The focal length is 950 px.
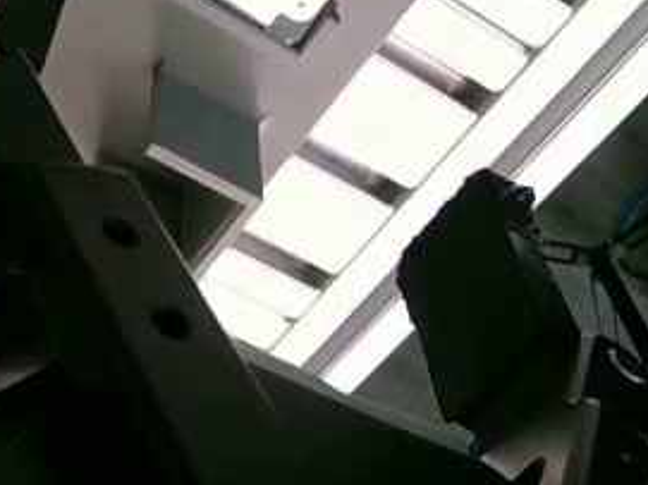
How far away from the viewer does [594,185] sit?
1384 millimetres

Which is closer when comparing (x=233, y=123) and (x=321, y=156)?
(x=233, y=123)

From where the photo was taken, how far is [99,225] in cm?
8.4

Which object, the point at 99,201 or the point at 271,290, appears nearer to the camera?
the point at 99,201

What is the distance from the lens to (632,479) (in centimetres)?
9.7

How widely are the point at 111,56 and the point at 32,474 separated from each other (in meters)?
0.200

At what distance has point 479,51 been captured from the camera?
10.75 inches

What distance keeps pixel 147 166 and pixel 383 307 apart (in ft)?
0.327

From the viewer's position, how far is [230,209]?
24.3cm

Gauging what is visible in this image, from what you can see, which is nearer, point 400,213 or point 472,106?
point 472,106

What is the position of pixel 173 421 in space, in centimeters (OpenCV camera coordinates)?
(-1.1, 1.3, 7.0)

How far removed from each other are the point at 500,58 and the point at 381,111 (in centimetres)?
3.7

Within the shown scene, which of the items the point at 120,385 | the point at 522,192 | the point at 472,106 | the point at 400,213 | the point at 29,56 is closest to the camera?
the point at 120,385

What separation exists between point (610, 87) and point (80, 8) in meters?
0.153

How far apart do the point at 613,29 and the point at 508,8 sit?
3.1cm

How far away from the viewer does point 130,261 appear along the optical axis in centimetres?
8.2

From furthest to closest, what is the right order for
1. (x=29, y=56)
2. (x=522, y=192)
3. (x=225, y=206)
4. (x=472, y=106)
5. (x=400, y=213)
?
(x=400, y=213) → (x=472, y=106) → (x=225, y=206) → (x=522, y=192) → (x=29, y=56)

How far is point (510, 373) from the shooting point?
132mm

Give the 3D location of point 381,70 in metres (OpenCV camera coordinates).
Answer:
(0.016, -0.049, 0.273)

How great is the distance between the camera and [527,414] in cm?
12.7

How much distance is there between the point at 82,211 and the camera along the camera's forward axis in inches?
3.32

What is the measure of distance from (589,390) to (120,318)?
63mm

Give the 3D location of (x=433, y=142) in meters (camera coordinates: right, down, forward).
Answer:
(0.032, -0.030, 0.290)
